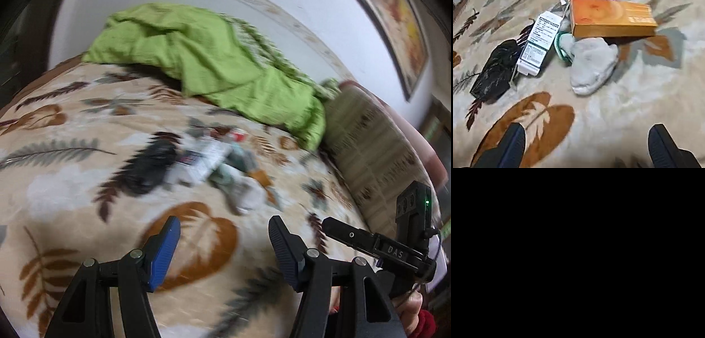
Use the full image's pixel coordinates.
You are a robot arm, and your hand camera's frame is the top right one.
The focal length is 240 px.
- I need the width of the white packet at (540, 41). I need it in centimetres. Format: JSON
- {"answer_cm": 3.5}
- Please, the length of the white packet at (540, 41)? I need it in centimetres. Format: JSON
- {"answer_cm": 9.5}
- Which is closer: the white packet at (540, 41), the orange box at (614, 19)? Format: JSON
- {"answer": "orange box"}
